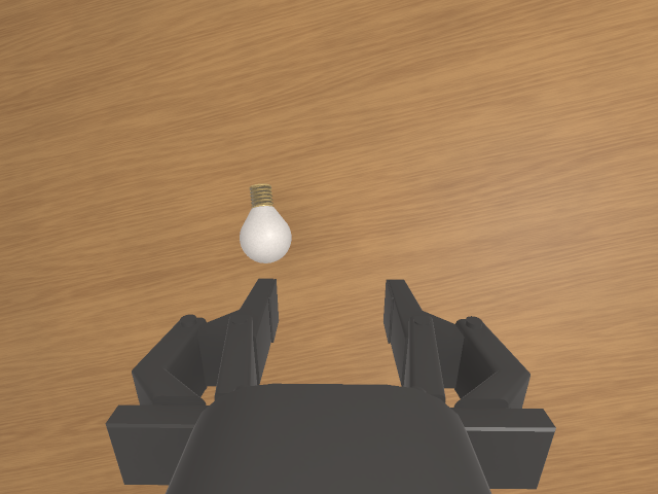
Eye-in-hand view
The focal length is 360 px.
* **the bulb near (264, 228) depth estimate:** 17.7 centimetres
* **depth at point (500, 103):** 19.4 centimetres
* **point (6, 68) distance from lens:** 23.3 centimetres
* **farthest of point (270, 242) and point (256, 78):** point (256, 78)
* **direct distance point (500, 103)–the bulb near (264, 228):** 14.2 centimetres
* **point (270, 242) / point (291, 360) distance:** 6.7 centimetres
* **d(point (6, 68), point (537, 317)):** 35.1 centimetres
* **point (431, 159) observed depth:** 19.6 centimetres
